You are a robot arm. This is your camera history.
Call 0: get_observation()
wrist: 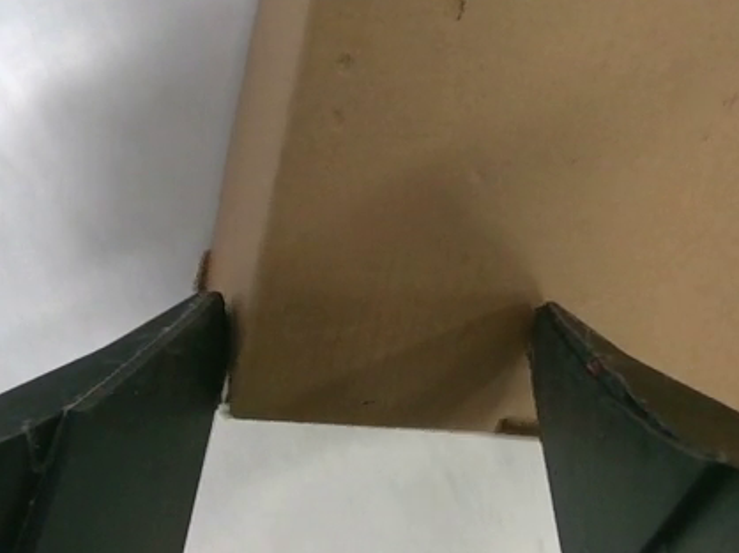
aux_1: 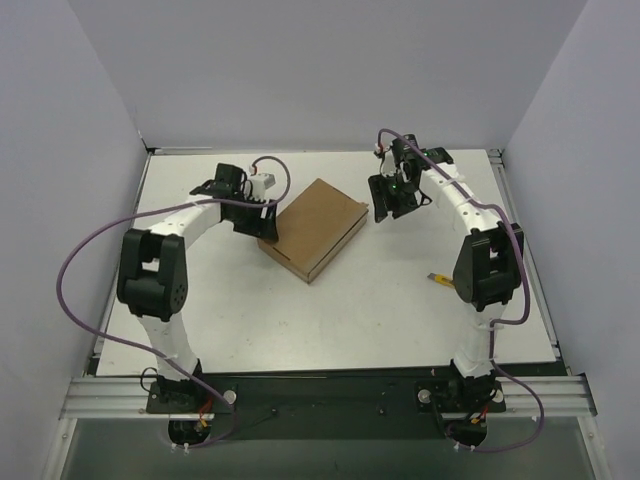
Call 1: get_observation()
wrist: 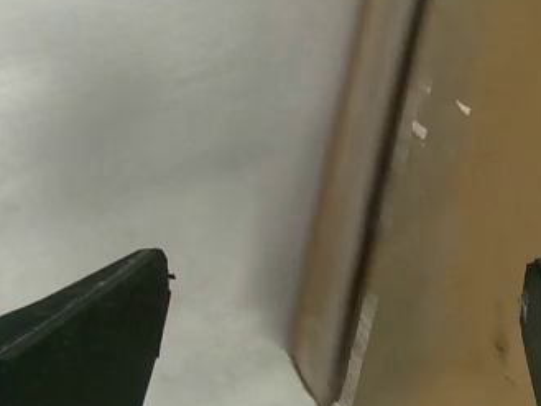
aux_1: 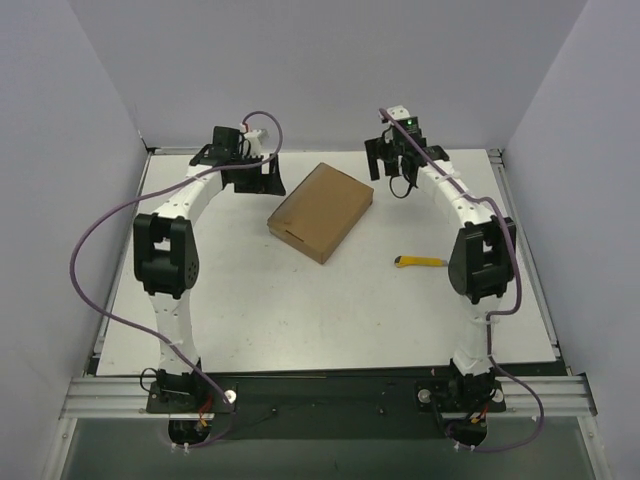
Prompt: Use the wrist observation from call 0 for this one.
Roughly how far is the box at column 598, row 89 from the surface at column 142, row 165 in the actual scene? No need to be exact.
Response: roughly 111 millimeters

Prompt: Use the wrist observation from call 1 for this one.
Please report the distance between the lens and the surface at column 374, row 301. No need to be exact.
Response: Looks like 206 millimeters.

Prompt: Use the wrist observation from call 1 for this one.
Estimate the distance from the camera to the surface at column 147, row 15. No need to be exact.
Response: Depth: 233 millimeters.

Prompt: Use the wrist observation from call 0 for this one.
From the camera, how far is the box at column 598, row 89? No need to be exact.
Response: Looks like 132 millimeters.

